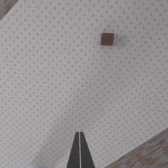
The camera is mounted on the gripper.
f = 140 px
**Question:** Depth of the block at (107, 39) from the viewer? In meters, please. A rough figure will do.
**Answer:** The estimated depth of the block at (107, 39) from the camera is 0.38 m.

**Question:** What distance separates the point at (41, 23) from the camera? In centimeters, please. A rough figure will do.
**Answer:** Relative to the camera, the point at (41, 23) sits at a depth of 40 cm.

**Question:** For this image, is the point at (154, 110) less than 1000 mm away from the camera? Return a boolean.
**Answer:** True

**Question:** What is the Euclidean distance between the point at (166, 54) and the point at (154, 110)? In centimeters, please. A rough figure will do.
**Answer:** The actual distance between the point at (166, 54) and the point at (154, 110) is close to 18 cm.

